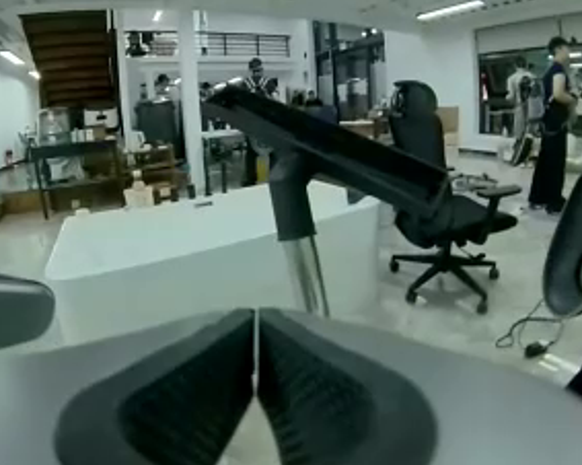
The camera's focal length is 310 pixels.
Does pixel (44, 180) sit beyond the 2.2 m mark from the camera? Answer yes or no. yes
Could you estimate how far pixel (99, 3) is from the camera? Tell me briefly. Depth: 2.75 m.
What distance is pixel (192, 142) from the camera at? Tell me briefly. Its depth is about 3.97 m.
